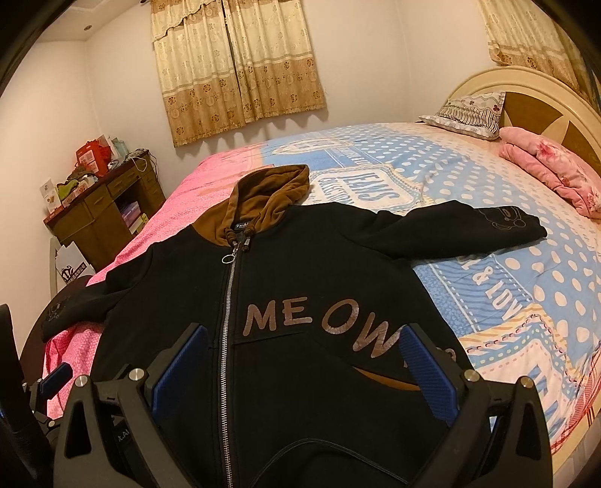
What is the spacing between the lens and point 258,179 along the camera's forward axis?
1.713 ft

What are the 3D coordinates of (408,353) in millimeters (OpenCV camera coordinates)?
(50, 46, 99)

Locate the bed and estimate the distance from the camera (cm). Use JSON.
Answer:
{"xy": [488, 270], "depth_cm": 25.8}

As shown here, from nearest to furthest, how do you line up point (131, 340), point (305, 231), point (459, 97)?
point (131, 340), point (305, 231), point (459, 97)

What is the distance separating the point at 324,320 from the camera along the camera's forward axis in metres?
0.25

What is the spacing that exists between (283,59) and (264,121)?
0.62m

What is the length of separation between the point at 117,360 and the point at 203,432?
169 millimetres

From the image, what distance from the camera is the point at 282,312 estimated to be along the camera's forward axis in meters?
0.27

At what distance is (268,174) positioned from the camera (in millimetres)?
533

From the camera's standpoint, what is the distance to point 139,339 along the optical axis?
0.25 m

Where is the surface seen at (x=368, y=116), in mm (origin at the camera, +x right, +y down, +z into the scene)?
(610, -1357, 1847)

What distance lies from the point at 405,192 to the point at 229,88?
6.280 ft

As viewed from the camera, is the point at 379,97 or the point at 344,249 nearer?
the point at 344,249

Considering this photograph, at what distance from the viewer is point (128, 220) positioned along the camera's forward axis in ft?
4.88

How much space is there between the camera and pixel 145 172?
5.524ft

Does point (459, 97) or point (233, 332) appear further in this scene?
point (459, 97)

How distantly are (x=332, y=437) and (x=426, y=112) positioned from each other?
2322 mm

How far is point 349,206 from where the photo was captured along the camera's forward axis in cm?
41.5
